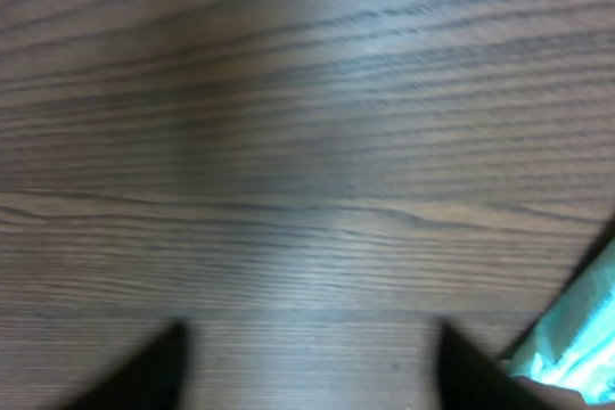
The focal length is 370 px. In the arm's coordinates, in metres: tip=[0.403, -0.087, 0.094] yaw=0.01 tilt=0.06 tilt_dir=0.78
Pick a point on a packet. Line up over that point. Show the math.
Packet: pixel (592, 345)
Where the gripper would land: (296, 193)
Offset right in the image ~ 0.169 m
Offset up in the image ~ -0.087 m
Image right, in the arm's axes = (cos(yaw), sin(yaw)) = (cos(0.01), sin(0.01)) = (1.000, 0.010)
Image up, in the arm's axes = (-sin(yaw), cos(yaw)) = (-0.010, 1.000)
Move = offset right * image right + offset up * image up = 0.169 * (1.000, 0.010) + (-0.087) * (-0.010, 1.000) = (0.170, -0.085) m
Target = tip + move = (0.403, -0.087) + (0.170, -0.085) = (0.573, -0.172) m
Length of the move = sqrt(0.170**2 + (-0.085)**2) = 0.190 m
Lined up before moving (within 0.02 m)? 0.190 >= 0.02, so no
